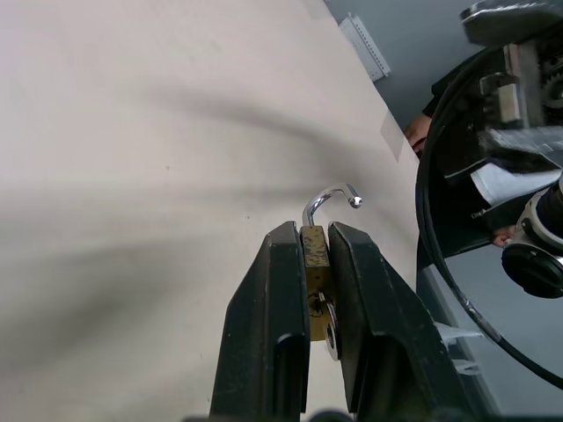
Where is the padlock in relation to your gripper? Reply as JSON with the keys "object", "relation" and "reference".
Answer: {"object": "padlock", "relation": "between", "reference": "gripper fingers"}
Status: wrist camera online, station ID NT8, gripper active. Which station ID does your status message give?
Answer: The station ID is NT8.
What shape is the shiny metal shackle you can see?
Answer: The shackle is curved like a hook.
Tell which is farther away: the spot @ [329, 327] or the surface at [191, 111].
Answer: the surface at [191, 111]
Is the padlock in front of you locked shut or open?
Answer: Open
